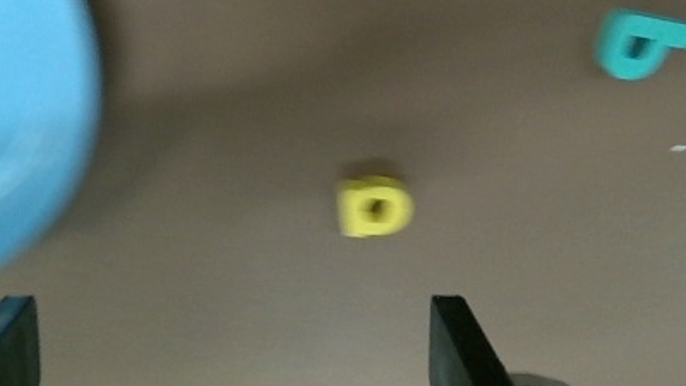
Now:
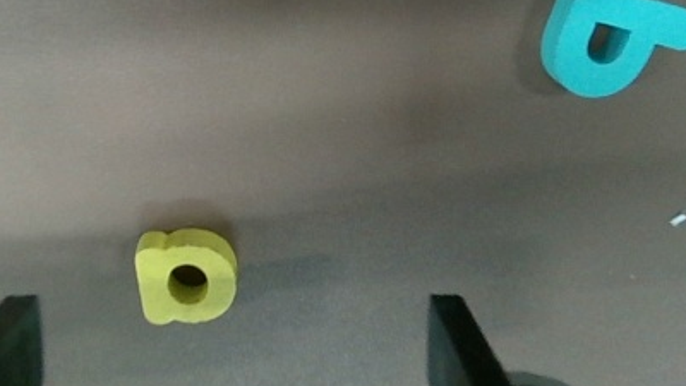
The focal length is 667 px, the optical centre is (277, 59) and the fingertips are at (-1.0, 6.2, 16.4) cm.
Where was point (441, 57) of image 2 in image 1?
[533, 58]
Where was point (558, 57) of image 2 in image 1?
[605, 56]
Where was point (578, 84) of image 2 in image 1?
[619, 72]
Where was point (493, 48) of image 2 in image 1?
[565, 49]
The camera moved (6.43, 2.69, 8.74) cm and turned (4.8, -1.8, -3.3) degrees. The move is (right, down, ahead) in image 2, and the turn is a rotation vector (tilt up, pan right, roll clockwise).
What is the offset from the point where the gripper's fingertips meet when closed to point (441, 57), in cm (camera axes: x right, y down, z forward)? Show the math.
Match in image 1: (533, 58)
Lens distortion: small
With the camera's turn undone = (533, 58) rotated by (-4.8, 1.8, 3.3) degrees = (557, 130)
Disparity in x = 557 - 441 = 116 px
Pixels from centre = 557 - 277 = 280 px
Depth = (focal length × move right - pixels from centre × move ahead) / disparity = (667 × 6.43 - 280 × 8.74) / 116 = (4288.81 - 2447.2) / 116 = 1841.61 / 116 = 15.9 cm
Right of the camera = (x - centre x) × depth / focal length = (441 - 277) × 15.9 / 667 = 3.9 cm
Down from the camera = (y - centre y) × depth / focal length = (57 - 59) × 15.9 / 667 = 0.0 cm
From the fingertips = (right, down, depth) - fingertips = (3.9, 0.0, 15.9) - (-1.0, 6.2, 16.4) = (4.9, -6.2, -0.5) cm
Is that point where the fingertips would close? no
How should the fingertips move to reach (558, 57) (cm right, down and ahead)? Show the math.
Match in image 1: (605, 56)
Lens distortion: small
With the camera's turn undone = (605, 56) rotated by (-4.8, 1.8, 3.3) degrees = (631, 132)
Disparity in y = 132 - 57 = 75 px
Pixels from centre = 132 - 59 = 73 px
Depth = (focal length × move down - pixels from centre × move ahead) / disparity = (667 × 2.69 - 73 × 8.74) / 75 = (1794.23 - 638.02) / 75 = 1156.21 / 75 = 15.4 cm
Right of the camera = (x - centre x) × depth / focal length = (558 - 277) × 15.4 / 667 = 6.5 cm
Down from the camera = (y - centre y) × depth / focal length = (57 - 59) × 15.4 / 667 = 0.0 cm
From the fingertips = (right, down, depth) - fingertips = (6.5, 0.0, 15.4) - (-1.0, 6.2, 16.4) = (7.5, -6.2, -1.0) cm
Is that point where the fingertips would close? no
